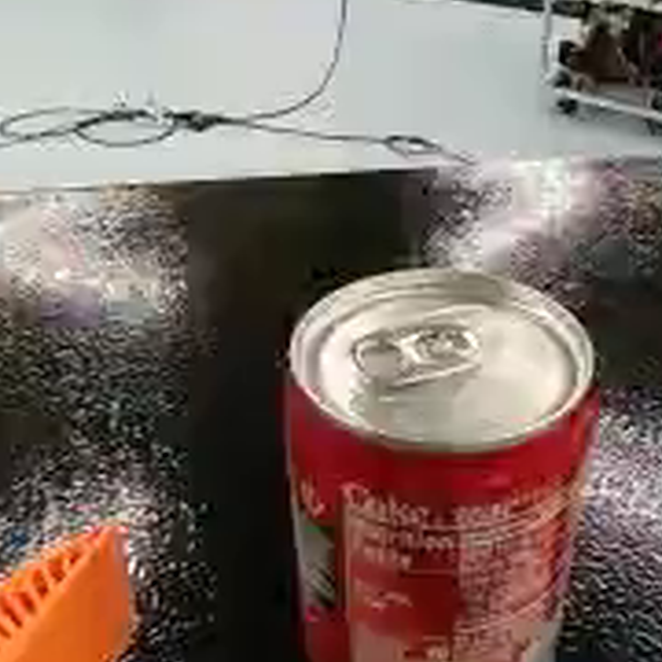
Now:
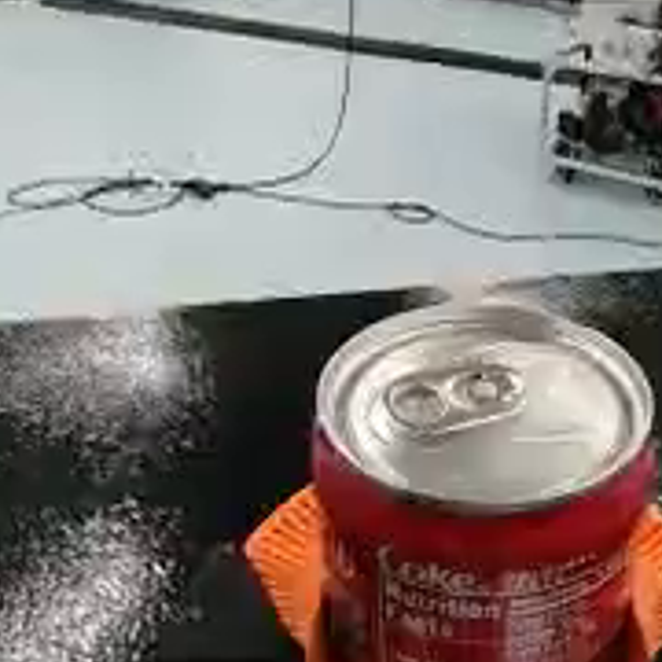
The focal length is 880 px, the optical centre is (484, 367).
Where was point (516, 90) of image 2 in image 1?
[517, 22]
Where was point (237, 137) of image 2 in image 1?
[231, 70]
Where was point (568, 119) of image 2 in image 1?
[569, 49]
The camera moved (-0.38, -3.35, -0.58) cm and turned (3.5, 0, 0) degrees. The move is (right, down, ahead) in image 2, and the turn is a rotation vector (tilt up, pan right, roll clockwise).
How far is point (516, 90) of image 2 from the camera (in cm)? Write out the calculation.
Match in image 1: (517, 22)
Lens distortion: small
Corrected for the turn = (517, 22) rotated by (-3.5, 0, 0) degrees = (516, 83)
Parallax in y = 83 − 90 = -7 px, too small to triangulate
Depth by eye ≈ 384.9 cm
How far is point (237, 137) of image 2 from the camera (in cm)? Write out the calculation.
Match in image 1: (231, 70)
Lens distortion: small
Corrected for the turn = (231, 70) rotated by (-3.5, 0, 0) degrees = (236, 129)
Parallax in y = 129 − 137 = -8 px, too small to triangulate
Depth by eye ≈ 304.3 cm
